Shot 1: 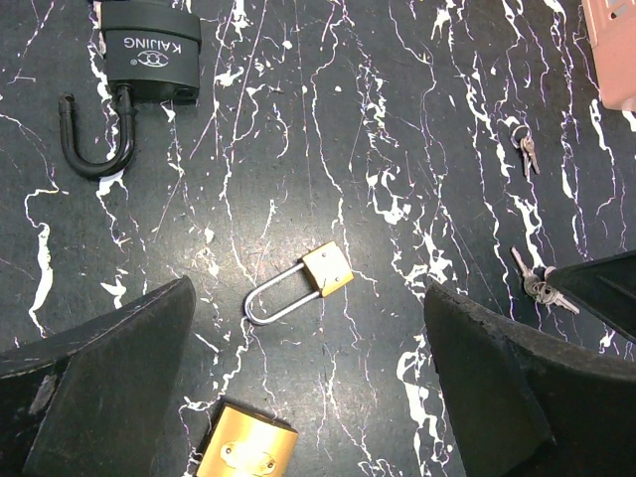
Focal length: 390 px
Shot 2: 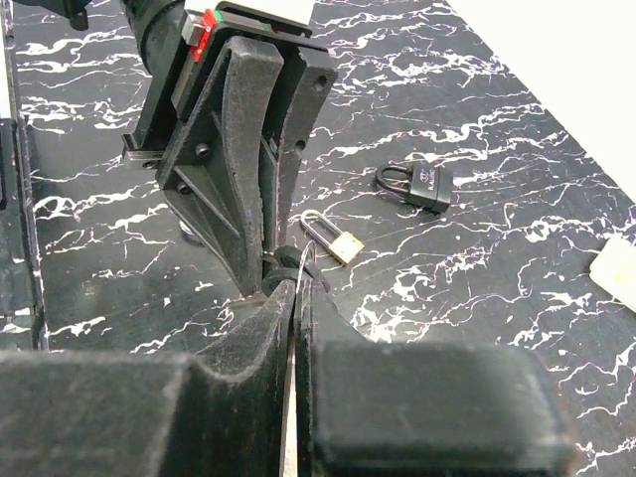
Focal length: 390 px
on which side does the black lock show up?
Right.
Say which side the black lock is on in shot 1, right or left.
Left.
